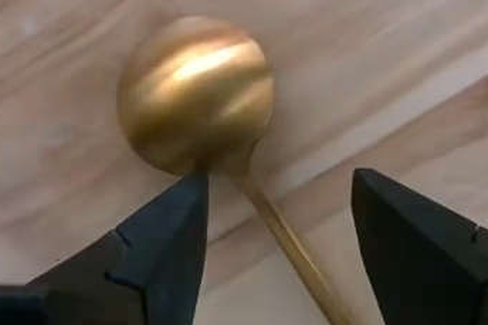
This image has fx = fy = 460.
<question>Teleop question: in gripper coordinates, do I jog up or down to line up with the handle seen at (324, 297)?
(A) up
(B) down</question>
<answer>B</answer>
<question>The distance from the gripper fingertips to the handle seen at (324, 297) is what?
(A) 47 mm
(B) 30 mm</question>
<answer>A</answer>
